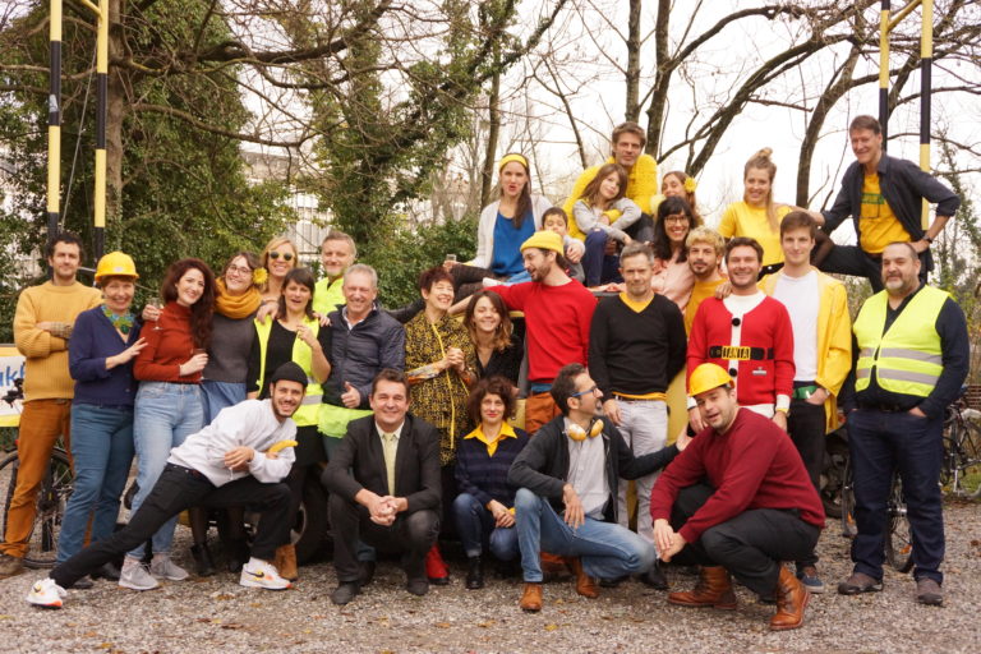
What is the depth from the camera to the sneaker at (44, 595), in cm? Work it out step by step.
Opposite edges: (27, 593), (67, 593)
Physical size parallel to the image plane ≈ 18.3 cm
Size in the image = 67 - 27 = 40 px
Focal length ≈ 1330 px
Distance = focal length × physical size / size in the image = 1330 × 18.3 / 40 = 608.5 cm
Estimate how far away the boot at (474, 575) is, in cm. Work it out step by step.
Opposite edges: (474, 556), (474, 590)
Physical size parallel to the image plane ≈ 17.2 cm
Size in the image = 590 - 556 = 34 px
Distance = focal length × physical size / size in the image = 1330 × 17.2 / 34 = 672.8 cm
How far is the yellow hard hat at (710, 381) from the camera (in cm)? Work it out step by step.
Opposite edges: (687, 389), (731, 376)
Physical size parallel to the image plane ≈ 21.0 cm
Size in the image = √((731 - 687)² + (389 - 376)²) = 46 px
Distance = focal length × physical size / size in the image = 1330 × 21.0 / 46 = 607.2 cm
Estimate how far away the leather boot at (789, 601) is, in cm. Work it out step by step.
Opposite edges: (787, 565), (775, 630)
Physical size parallel to the image plane ≈ 30.0 cm
Size in the image = √((787 - 775)² + (630 - 565)²) = 66 px
Distance = focal length × physical size / size in the image = 1330 × 30.0 / 66 = 604.5 cm
